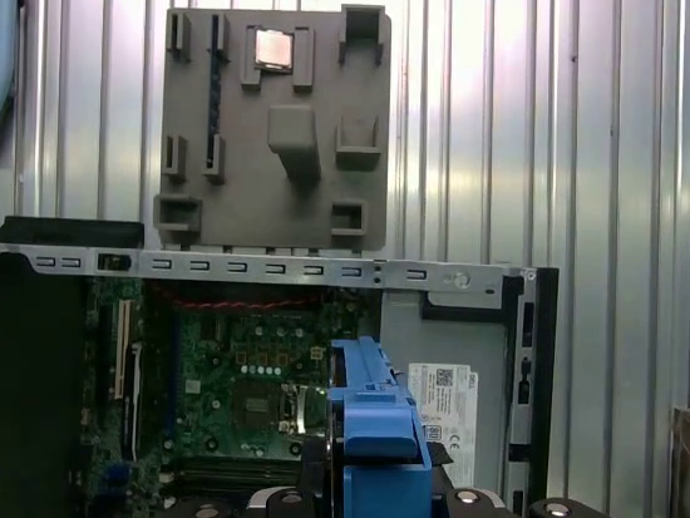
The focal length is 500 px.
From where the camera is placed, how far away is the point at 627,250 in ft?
1.54

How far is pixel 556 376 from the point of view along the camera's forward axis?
1.522 ft

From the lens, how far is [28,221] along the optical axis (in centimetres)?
31.9

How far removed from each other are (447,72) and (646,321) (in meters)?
0.30

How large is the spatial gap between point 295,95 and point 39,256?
0.26 m

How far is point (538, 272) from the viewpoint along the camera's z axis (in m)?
0.29

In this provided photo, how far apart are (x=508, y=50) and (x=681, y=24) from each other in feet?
0.55

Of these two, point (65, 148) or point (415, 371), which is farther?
point (65, 148)

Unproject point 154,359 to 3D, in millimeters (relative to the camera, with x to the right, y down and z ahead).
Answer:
(-151, 80, 391)

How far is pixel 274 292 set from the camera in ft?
0.98

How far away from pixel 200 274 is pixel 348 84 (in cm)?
25.8

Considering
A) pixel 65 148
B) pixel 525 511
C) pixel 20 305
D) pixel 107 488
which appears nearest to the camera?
pixel 525 511

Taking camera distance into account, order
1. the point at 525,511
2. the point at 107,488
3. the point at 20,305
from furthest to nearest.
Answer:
the point at 107,488, the point at 20,305, the point at 525,511

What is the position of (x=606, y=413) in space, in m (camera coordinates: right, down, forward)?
(0.246, 0.145, 0.464)

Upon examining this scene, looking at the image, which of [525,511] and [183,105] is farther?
[183,105]

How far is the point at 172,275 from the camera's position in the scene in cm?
28.5

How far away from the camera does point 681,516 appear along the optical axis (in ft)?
1.48

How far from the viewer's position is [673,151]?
473 mm

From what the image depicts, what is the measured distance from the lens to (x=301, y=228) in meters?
0.46

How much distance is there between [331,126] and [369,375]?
1.052 ft

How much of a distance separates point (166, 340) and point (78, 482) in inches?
6.02

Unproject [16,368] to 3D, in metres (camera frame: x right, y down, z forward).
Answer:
(-0.216, 0.072, 0.320)

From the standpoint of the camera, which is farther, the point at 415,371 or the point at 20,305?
the point at 20,305
